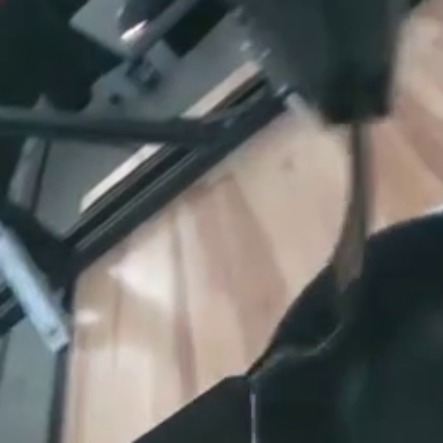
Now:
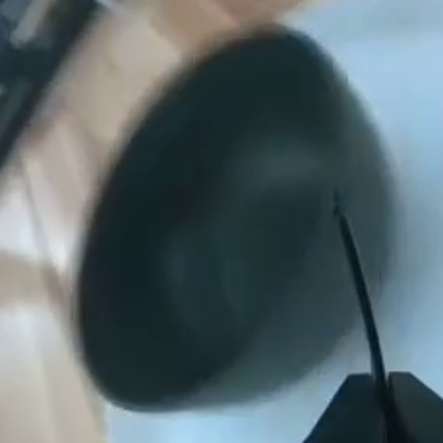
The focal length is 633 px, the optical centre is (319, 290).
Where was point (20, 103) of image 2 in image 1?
[191, 164]
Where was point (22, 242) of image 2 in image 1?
[157, 289]
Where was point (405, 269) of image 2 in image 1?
out of view
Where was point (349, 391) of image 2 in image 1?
on the gripper
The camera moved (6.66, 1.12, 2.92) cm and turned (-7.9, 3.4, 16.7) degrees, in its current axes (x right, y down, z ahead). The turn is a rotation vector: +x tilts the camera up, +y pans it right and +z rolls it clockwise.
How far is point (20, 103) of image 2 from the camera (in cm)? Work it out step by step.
In image 1: (191, 164)
Lens distortion: small
With the camera's turn undone = (191, 164) rotated by (7.9, -3.4, -16.7) degrees = (101, 119)
Parallax in x = 101 - 20 = 81 px
Pixels from centre = 101 - 319 = -218 px
Depth = (focal length · move right - pixels from centre · move ahead) / parallax = (633 · 6.66 - (-218) · 2.92) / 81 = (4215.78 - (-636.56)) / 81 = 4852.34 / 81 = 59.9 cm
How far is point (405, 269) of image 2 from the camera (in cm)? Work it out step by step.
In image 1: out of view, so can't triangulate
Estimated depth ≈ 25.8 cm
